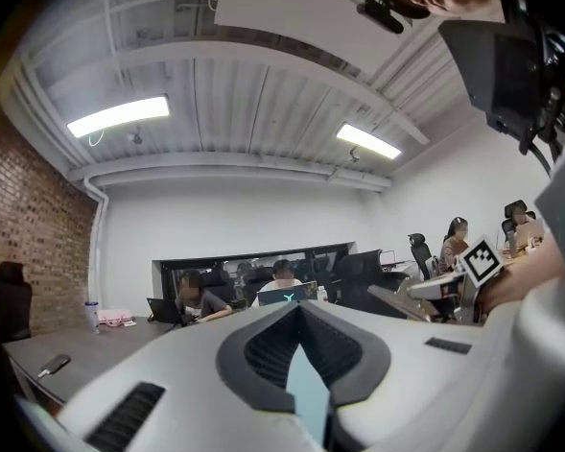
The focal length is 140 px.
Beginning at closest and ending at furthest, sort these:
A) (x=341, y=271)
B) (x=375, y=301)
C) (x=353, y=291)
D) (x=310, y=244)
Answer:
(x=375, y=301), (x=353, y=291), (x=341, y=271), (x=310, y=244)

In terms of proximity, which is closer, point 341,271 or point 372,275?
point 372,275

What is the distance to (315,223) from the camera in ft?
8.07

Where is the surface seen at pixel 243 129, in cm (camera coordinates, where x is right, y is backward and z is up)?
(-51.5, -167.7, 127.2)

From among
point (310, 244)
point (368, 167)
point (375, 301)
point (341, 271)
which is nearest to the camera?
point (375, 301)

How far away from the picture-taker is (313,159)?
7.998 feet

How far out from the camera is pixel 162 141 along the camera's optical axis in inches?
57.71

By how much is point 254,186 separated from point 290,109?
1236mm

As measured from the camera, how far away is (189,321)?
1.01 m

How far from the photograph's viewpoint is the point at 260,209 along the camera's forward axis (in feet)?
7.32

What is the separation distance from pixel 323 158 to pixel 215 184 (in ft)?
6.23

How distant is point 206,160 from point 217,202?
68.4cm

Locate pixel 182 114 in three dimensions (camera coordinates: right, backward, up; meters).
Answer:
(-1.142, -1.245, 1.288)

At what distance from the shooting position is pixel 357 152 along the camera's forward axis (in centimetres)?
225.7

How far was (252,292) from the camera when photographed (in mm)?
1626

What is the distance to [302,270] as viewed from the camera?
232.8cm

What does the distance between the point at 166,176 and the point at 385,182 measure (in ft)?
11.51

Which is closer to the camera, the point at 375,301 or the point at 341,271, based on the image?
the point at 375,301

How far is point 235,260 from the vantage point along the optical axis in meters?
2.02

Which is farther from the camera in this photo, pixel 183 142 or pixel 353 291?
pixel 183 142

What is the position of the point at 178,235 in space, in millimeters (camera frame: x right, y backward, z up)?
(-1447, -1777, -122)

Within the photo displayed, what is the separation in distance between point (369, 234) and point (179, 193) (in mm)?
3561

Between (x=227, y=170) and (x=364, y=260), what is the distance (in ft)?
5.91
